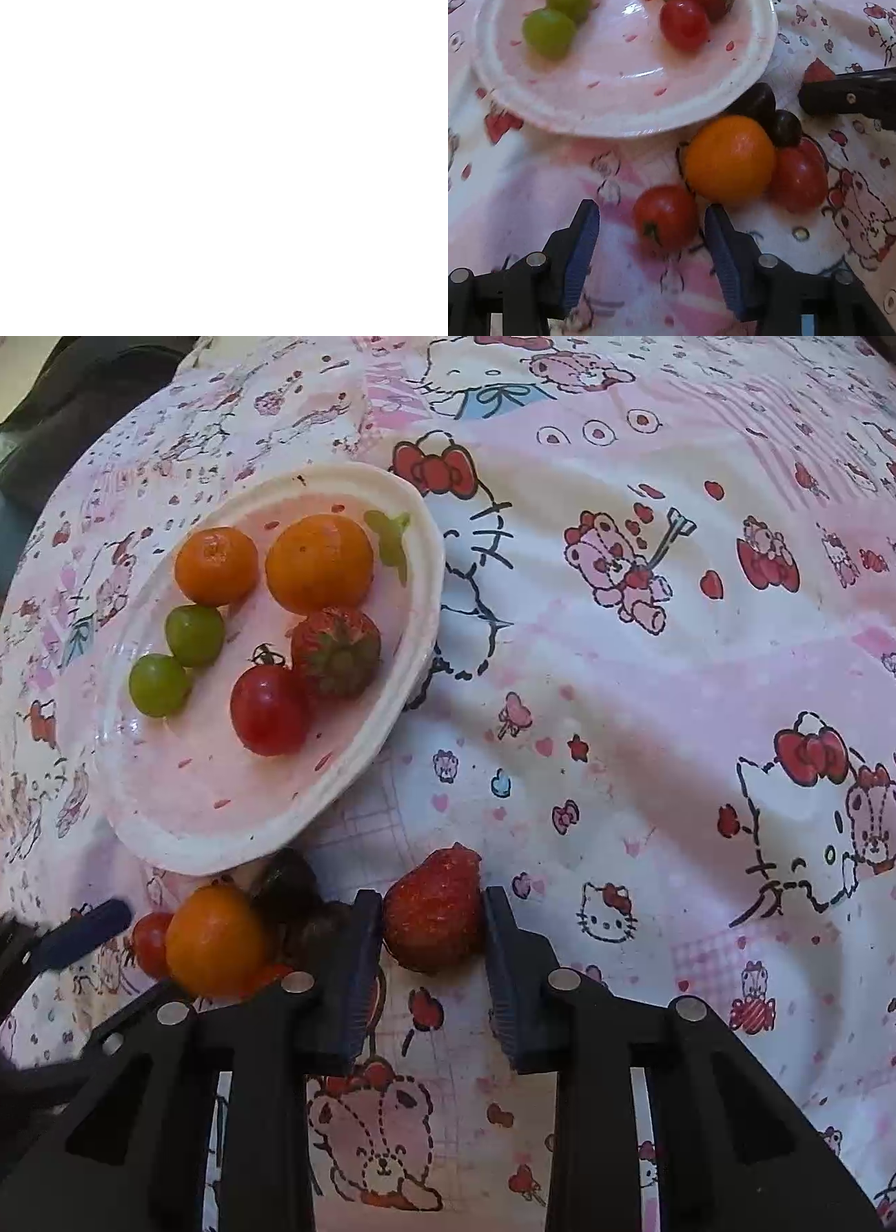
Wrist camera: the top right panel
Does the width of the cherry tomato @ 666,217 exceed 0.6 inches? Yes
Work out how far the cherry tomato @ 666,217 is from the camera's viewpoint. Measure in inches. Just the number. 4.3
